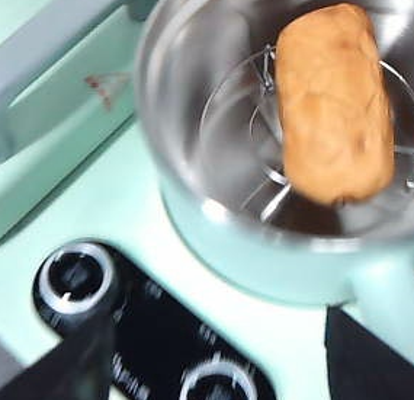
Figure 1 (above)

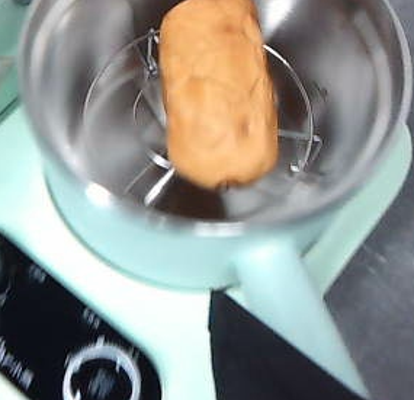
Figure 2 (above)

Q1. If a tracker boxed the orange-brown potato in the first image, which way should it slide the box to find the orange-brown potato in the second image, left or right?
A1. Left.

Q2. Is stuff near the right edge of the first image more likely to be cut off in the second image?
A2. No.

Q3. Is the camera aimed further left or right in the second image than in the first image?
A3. Right.

